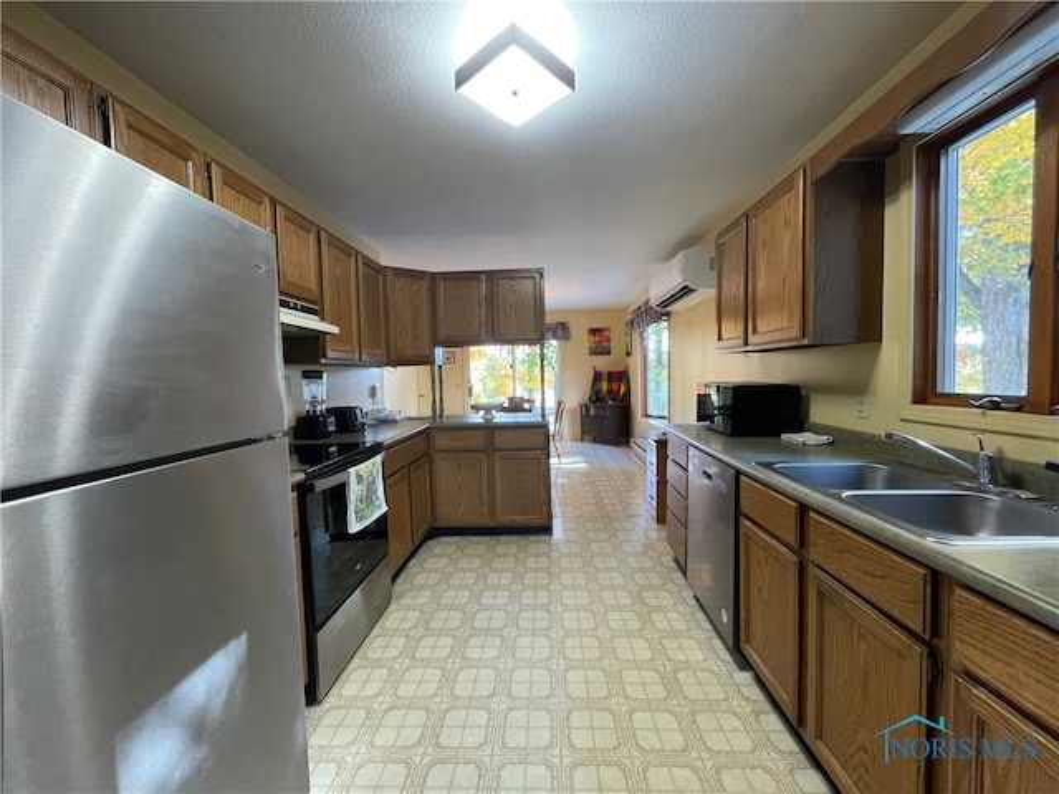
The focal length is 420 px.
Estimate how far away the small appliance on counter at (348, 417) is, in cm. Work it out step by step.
Endpoints: (326, 412), (363, 412)
Actual span ≈ 25.3 cm
Span in the image = 363 - 326 = 37 px
Depth = focal length · actual span / span in the image = 420 · 25.3 / 37 = 287.2 cm
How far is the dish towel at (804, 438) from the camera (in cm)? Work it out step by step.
Endpoints: (780, 438), (833, 438)
Actual span ≈ 26.4 cm
Span in the image = 833 - 780 = 53 px
Depth = focal length · actual span / span in the image = 420 · 26.4 / 53 = 209.2 cm
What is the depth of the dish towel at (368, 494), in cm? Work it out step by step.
Endpoints: (382, 454), (349, 534)
Actual span ≈ 42.1 cm
Span in the image = √((382 - 349)² + (534 - 454)²) = 87 px
Depth = focal length · actual span / span in the image = 420 · 42.1 / 87 = 203.2 cm
